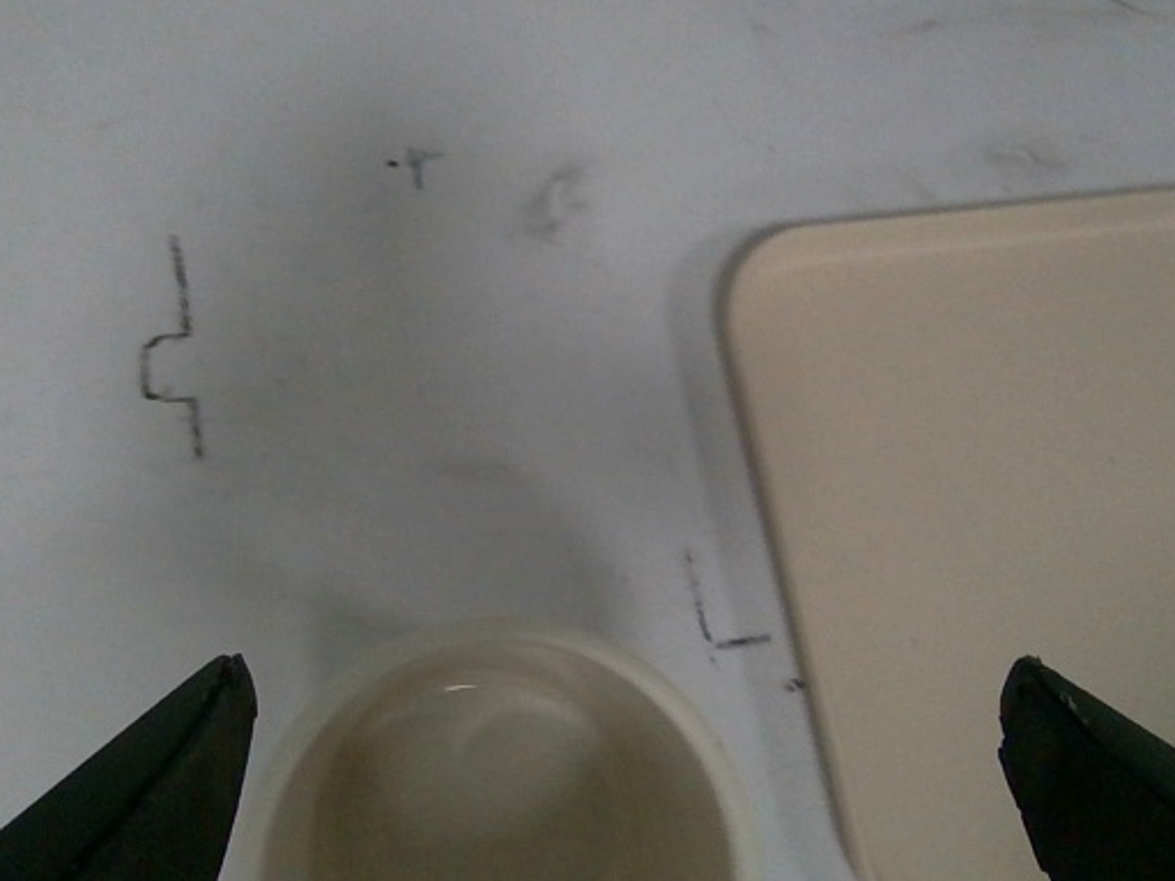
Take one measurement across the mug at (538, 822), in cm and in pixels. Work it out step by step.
True span ≈ 8.5 cm
Edge pixels: (272, 822), (734, 822)
Span in the image = 734 - 272 = 462 px
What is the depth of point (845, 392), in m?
0.285
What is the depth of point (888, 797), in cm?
25.4
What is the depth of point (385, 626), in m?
0.251
